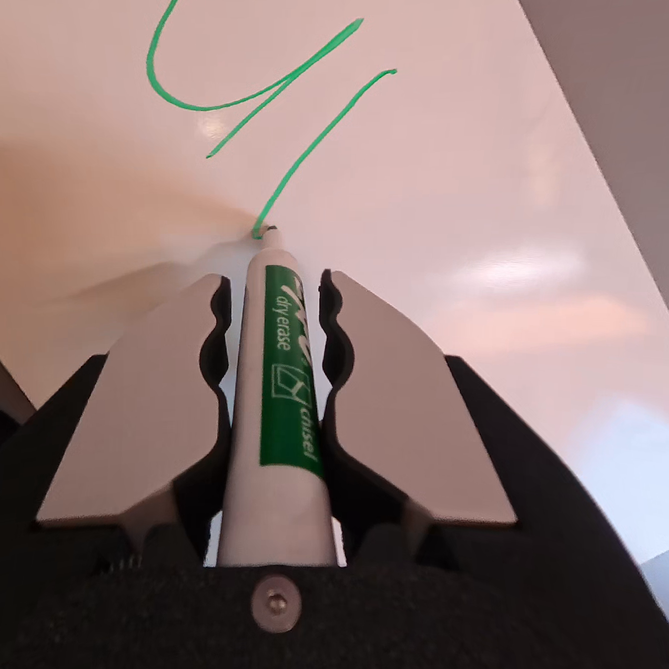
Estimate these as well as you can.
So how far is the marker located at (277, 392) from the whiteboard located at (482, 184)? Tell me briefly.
Around 12.4 cm, point to point.
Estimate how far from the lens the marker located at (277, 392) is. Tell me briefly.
The camera is 8.2 cm from the marker located at (277, 392).
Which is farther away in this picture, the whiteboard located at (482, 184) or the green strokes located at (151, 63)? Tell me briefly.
It's the whiteboard.
